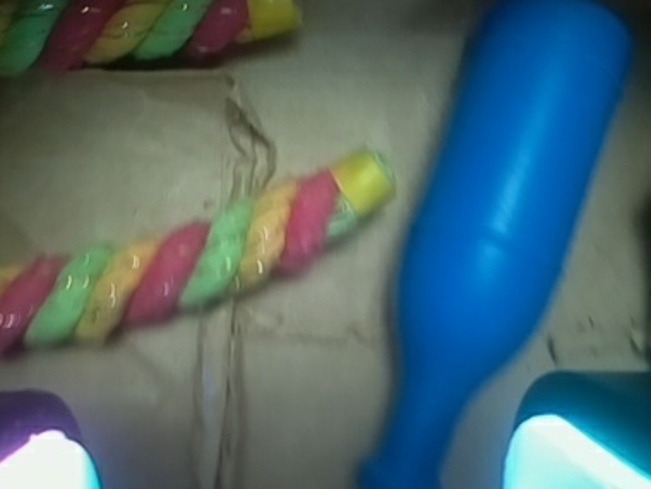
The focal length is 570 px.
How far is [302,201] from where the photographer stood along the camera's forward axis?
118 millimetres

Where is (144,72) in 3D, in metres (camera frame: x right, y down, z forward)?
(-0.045, -0.043, 0.138)

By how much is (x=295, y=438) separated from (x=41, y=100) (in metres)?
0.102

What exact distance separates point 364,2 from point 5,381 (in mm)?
120

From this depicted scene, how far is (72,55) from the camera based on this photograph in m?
0.128

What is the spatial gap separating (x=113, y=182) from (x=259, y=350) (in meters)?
0.053

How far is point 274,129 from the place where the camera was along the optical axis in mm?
134

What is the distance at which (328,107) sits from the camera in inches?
5.33

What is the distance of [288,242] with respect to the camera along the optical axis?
0.388 feet

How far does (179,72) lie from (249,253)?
0.053 meters

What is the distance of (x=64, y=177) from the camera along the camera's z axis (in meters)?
0.131

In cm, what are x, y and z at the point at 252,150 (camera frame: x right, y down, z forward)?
(-1.7, -2.2, 13.3)

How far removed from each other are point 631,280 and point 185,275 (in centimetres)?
10.3

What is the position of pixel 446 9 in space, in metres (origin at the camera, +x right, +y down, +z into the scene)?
(0.029, -0.055, 0.132)

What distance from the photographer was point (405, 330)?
0.121 metres

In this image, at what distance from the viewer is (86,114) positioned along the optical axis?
0.441 ft

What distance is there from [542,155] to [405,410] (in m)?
0.059

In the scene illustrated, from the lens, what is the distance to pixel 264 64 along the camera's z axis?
0.135 meters
